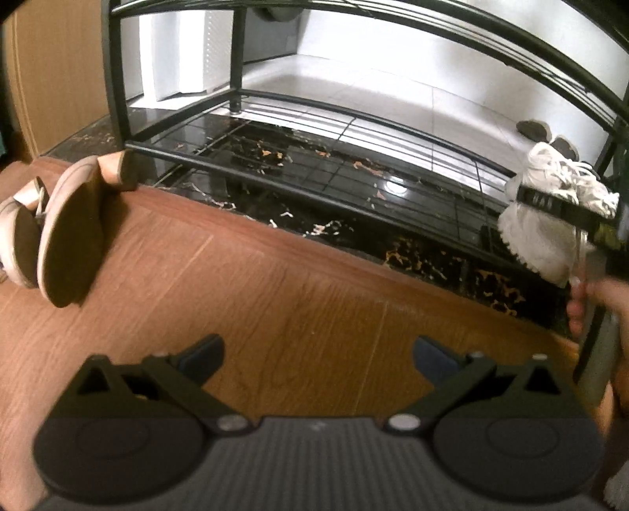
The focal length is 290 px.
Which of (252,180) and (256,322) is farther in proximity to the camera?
(252,180)

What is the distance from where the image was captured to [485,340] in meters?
0.247

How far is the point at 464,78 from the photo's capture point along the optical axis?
3.574 ft

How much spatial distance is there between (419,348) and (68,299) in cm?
28.0

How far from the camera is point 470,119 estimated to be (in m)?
0.855

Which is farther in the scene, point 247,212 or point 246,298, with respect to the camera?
point 247,212

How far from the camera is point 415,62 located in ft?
3.712

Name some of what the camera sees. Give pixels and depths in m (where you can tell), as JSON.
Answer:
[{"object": "floor", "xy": [274, 298], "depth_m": 0.252}, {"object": "shoe rack", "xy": [298, 184]}]

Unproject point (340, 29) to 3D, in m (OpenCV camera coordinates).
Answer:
(0.126, -1.232, 1.129)

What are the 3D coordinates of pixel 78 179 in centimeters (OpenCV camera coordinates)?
(-24.6, -9.2, 21.6)

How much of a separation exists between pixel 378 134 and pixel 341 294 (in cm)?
41.3

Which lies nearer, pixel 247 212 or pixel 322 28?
pixel 247 212

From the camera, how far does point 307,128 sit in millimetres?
506

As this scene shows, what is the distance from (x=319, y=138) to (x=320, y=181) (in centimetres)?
14.7

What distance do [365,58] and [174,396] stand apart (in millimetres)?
1623

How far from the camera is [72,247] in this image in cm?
19.7

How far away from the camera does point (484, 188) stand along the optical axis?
1.525 ft

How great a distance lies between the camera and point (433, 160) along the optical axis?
0.501 m
